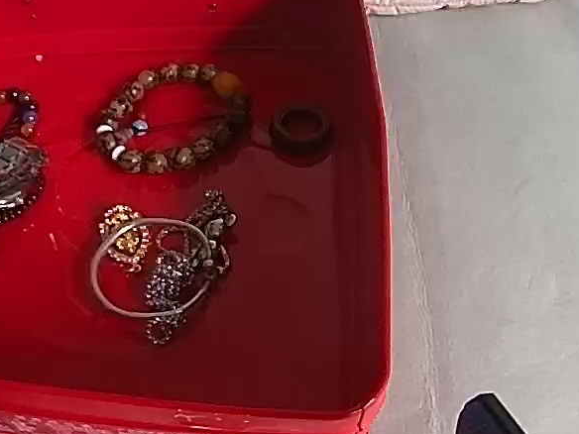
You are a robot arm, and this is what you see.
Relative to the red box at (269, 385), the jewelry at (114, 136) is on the left in the image.
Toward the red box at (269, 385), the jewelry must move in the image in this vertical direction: down.
